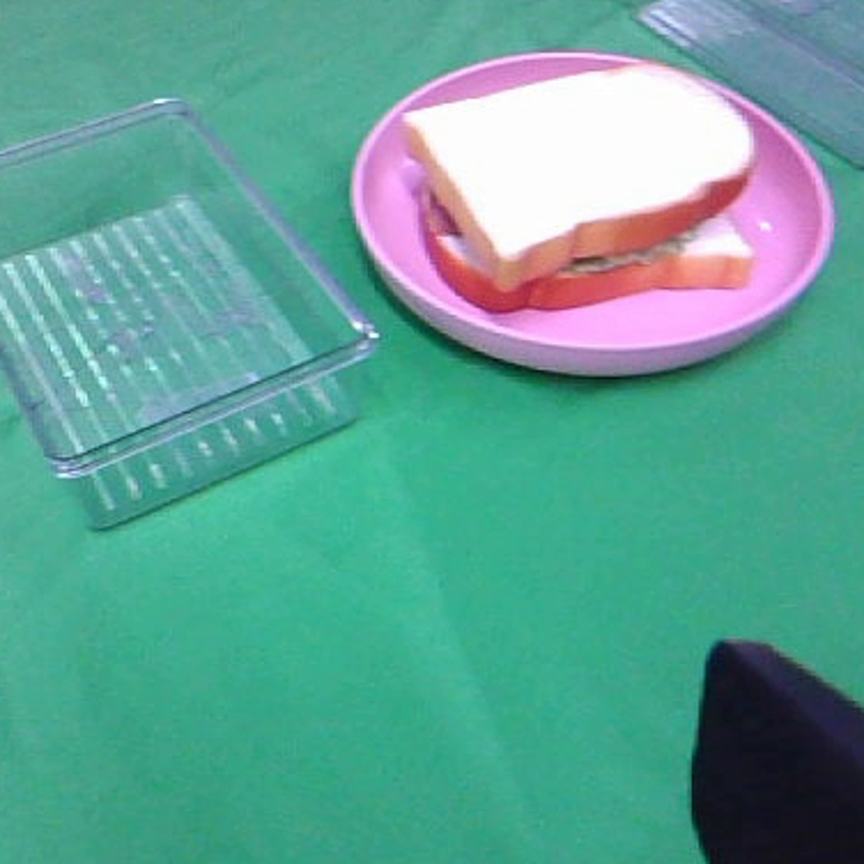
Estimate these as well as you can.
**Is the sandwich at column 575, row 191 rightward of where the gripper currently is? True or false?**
True.

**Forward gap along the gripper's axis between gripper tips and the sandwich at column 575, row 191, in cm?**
About 37.9 cm.

